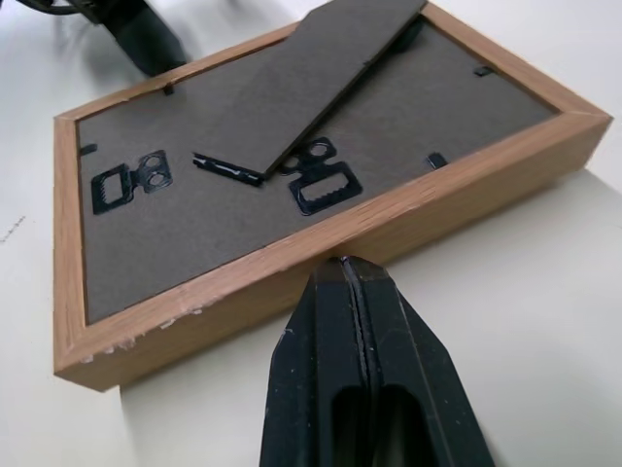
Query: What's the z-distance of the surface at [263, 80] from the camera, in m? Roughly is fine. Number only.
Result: 0.15
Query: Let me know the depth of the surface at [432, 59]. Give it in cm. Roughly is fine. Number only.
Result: 14
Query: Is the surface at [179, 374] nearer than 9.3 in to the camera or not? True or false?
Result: true
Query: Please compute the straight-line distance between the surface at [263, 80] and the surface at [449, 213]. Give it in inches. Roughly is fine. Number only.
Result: 3
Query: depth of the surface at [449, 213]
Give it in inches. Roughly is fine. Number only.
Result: 4
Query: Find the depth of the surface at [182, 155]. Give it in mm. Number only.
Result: 139
